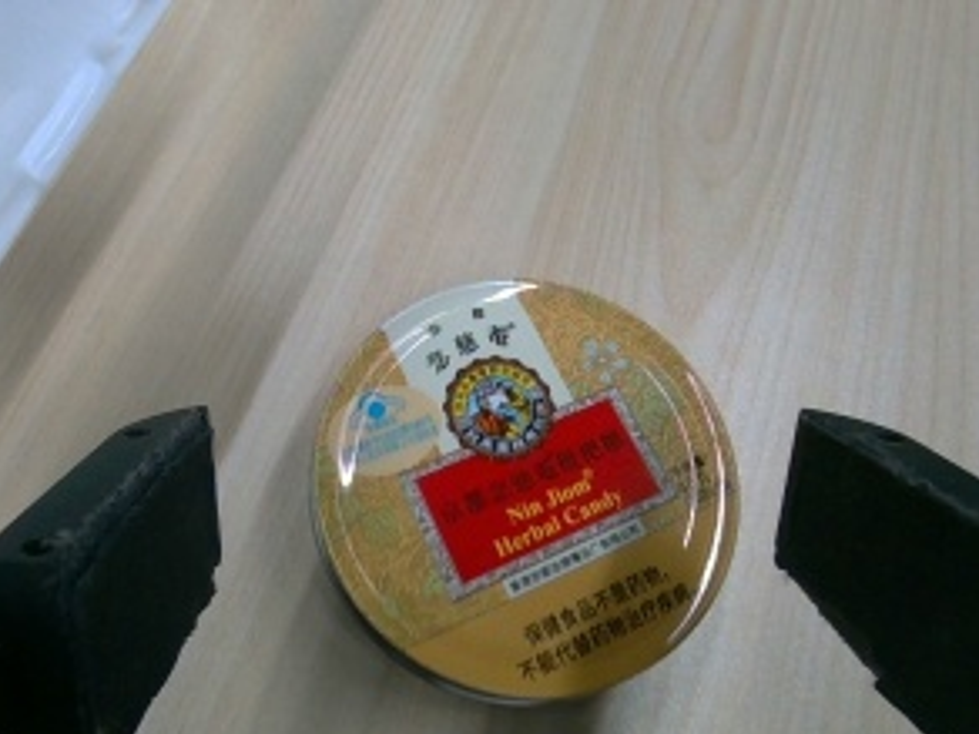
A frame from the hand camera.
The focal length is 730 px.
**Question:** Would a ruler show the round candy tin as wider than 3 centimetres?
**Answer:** Yes.

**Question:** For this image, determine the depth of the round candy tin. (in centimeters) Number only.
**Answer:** 11.8

